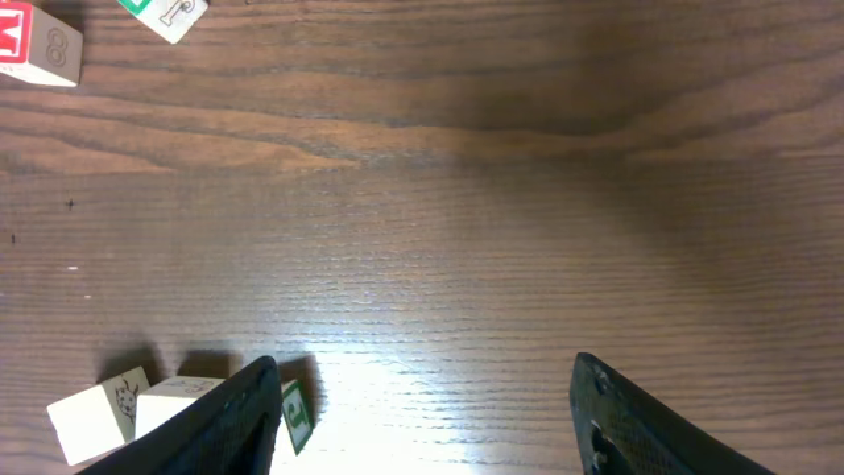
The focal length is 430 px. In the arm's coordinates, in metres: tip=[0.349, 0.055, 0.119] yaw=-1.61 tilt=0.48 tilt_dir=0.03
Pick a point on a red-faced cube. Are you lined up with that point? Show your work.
Red-faced cube: pixel (40, 41)
Where the gripper would land: (428, 314)
Offset right in the image ≈ -0.192 m
Offset up in the image ≈ 0.136 m
Image right, in the arm's axes = (cos(yaw), sin(yaw)) = (cos(-1.61), sin(-1.61)) = (-0.039, -0.999)
Image up, in the arm's axes = (-sin(yaw), cos(yaw)) = (0.999, -0.039)
Move = offset right × image right + offset up × image up = -0.192 × (-0.039, -0.999) + 0.136 × (0.999, -0.039) = (0.143, 0.187) m
Goal = tip + move = (0.349, 0.055) + (0.143, 0.187) = (0.492, 0.242) m
Distance to move = √(0.143² + 0.187²) = 0.235 m
Lined up (within 0.02 m)? 0.235 ≥ 0.02, so no
